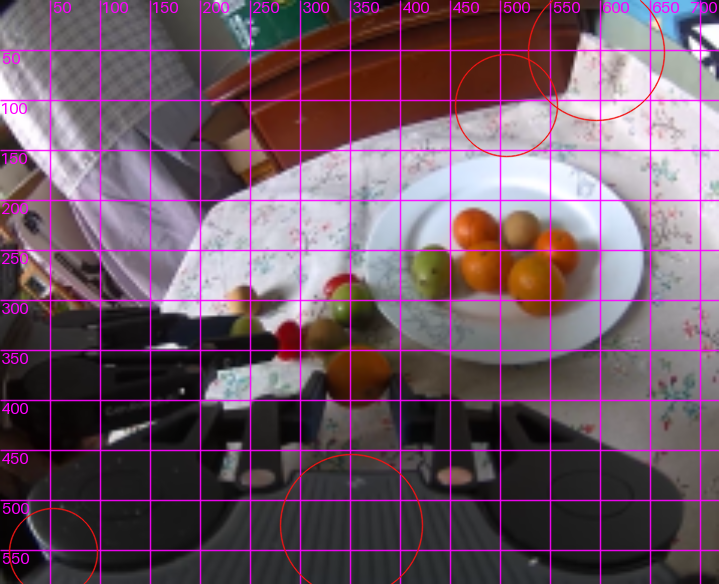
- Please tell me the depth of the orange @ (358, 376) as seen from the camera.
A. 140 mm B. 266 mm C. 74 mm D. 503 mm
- A
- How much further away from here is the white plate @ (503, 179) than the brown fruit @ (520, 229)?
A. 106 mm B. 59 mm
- B
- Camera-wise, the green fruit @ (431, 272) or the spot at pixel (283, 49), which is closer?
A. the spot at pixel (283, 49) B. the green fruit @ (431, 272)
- B
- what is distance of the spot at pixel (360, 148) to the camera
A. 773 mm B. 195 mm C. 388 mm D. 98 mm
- C
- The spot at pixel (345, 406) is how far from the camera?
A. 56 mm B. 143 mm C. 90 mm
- B
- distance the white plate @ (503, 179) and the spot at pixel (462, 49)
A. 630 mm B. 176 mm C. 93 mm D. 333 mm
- B
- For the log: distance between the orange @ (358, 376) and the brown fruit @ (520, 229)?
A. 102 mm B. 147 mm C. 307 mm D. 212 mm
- B
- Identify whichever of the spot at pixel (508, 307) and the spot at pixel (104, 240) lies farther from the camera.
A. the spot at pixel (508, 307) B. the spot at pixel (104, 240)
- B
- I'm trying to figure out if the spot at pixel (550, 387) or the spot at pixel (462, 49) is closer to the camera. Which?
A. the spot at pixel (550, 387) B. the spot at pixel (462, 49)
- A
